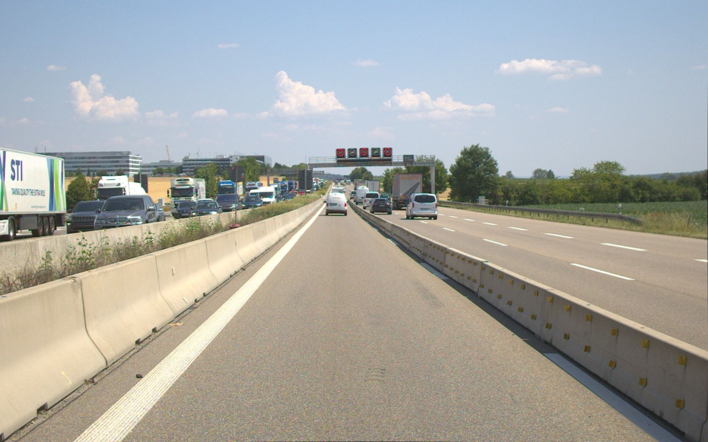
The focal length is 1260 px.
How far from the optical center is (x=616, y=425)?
866cm

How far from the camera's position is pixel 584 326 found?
475 inches

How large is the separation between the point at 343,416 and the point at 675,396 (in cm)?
229

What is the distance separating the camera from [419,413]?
29.8 ft

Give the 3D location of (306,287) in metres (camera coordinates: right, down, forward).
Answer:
(-0.78, 1.20, 21.55)

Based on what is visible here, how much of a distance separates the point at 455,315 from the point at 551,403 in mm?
7112

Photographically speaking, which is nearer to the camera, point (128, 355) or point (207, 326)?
point (128, 355)

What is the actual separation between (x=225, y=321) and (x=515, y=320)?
368 centimetres

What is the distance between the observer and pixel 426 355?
12.3 meters

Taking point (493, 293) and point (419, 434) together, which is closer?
point (419, 434)

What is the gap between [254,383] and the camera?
411 inches

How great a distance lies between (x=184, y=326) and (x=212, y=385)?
15.2 feet

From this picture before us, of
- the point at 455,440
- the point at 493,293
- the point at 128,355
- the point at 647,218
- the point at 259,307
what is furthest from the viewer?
the point at 647,218

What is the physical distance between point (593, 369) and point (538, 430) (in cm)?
297

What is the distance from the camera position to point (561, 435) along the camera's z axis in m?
8.23

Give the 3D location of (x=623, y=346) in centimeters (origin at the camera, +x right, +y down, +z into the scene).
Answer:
(222, 105, 1033)

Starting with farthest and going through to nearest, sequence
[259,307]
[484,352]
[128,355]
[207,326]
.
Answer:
[259,307] → [207,326] → [484,352] → [128,355]

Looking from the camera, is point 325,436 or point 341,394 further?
point 341,394

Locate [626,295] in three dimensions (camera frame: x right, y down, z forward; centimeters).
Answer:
(444, 127, 2040)

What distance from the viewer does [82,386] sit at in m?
9.65

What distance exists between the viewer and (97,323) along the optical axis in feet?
36.8

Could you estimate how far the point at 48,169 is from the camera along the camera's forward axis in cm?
6066

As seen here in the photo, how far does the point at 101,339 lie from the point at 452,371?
10.2ft
